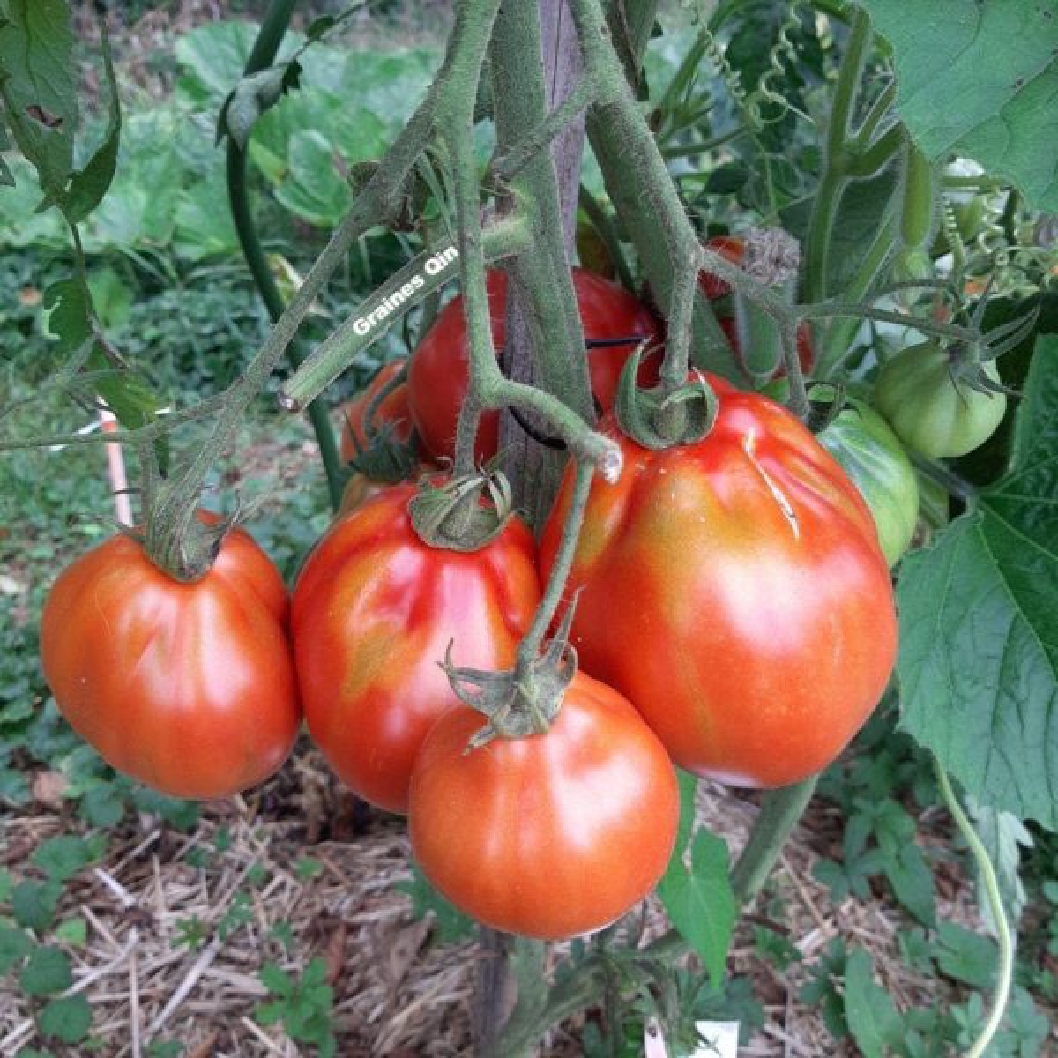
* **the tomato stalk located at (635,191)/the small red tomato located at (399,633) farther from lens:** the tomato stalk
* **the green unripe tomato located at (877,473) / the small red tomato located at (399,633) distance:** 14.2 cm
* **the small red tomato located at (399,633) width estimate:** 7.4 cm
